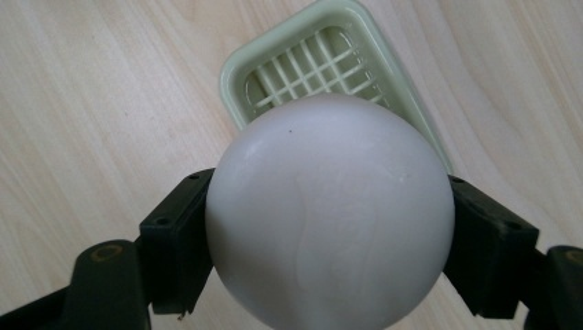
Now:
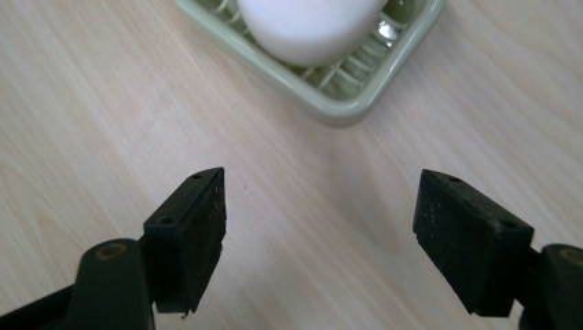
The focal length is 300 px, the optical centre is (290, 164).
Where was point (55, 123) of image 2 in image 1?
[78, 194]
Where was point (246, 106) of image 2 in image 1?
hidden
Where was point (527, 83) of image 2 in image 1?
hidden
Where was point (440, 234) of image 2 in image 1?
on the gripper
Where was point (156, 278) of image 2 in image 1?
on the gripper
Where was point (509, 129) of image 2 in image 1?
hidden
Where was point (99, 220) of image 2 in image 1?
hidden
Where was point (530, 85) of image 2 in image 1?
hidden
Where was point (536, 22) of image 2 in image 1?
[535, 179]
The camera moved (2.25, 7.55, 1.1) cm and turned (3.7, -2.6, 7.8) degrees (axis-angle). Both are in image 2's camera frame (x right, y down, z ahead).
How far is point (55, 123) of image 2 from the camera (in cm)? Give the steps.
In image 1: (78, 194)
Lens distortion: small
Without the rotation = (78, 194) rotated by (-3.7, 2.6, -7.8) degrees = (103, 240)
Parallax in y = 240 - 123 = 117 px
Pixels from centre = 240 - 164 = 76 px
Depth = (focal length * move down - pixels from centre * move ahead) / parallax = (300 * 7.55 - 76 * 1.1) / 117 = (2265 - 83.6) / 117 = 2181.4 / 117 = 18.6 cm
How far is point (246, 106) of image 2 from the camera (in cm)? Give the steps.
In image 1: hidden, so can't triangulate
Estimated depth ≈ 17.5 cm
